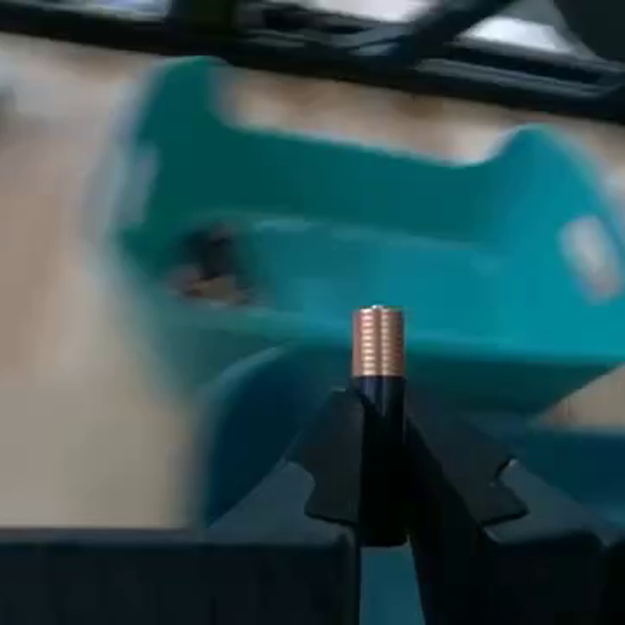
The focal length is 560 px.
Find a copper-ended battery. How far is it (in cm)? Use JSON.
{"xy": [379, 344], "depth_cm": 9.9}
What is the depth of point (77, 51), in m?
0.371
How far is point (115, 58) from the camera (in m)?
0.375
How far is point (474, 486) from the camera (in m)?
0.067
